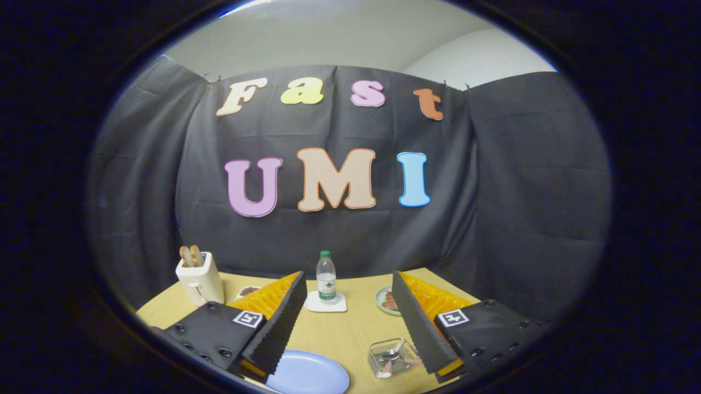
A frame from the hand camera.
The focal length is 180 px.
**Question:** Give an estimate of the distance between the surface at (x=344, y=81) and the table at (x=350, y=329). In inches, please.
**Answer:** 50.9

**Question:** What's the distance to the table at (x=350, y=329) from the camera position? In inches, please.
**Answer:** 15.4

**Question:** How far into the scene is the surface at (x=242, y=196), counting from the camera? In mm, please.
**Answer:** 717

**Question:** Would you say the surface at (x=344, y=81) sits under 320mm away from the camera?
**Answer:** no

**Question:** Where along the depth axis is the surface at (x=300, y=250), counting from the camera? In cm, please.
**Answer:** 75.3

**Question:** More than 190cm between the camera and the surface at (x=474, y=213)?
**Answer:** no

